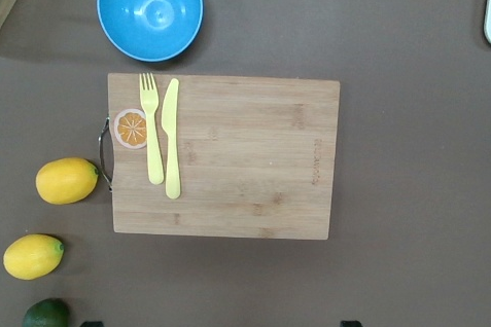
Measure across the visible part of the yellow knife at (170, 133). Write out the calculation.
Real span ≈ 16.9 cm
Endpoints: (169, 82), (172, 199)
Span in pixels = sqrt((172 - 169)^2 + (199 - 82)^2) = 117 px
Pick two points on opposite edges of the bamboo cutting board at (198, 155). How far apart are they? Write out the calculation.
Real span ≈ 32.2 cm
Endpoints: (114, 152), (333, 160)
Span in pixels = sqrt((333 - 114)^2 + (160 - 152)^2) = 219 px
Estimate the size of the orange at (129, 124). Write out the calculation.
Real span ≈ 5.6 cm
Endpoints: (129, 109), (129, 148)
Span in pixels = 148 - 109 = 39 px
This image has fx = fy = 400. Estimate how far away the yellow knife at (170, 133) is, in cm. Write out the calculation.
Depth = focal length * real span / span in pixels = 400 * 16.9 / 117 = 57.8 cm
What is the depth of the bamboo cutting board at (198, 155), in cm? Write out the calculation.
Depth = focal length * real span / span in pixels = 400 * 32.2 / 219 = 58.8 cm
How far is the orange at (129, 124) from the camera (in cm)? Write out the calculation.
Depth = focal length * real span / span in pixels = 400 * 5.6 / 39 = 57.4 cm
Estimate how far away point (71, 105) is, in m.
0.582
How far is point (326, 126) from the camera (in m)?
0.577
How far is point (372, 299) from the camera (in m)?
0.647
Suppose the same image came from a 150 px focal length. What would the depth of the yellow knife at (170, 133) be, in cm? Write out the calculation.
Depth = focal length * real span / span in pixels = 150 * 16.9 / 117 = 21.7 cm
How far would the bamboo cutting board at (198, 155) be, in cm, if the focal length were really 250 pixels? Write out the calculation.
Depth = focal length * real span / span in pixels = 250 * 32.2 / 219 = 36.8 cm
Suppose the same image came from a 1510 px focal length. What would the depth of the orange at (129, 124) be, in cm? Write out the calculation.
Depth = focal length * real span / span in pixels = 1510 * 5.6 / 39 = 216.8 cm
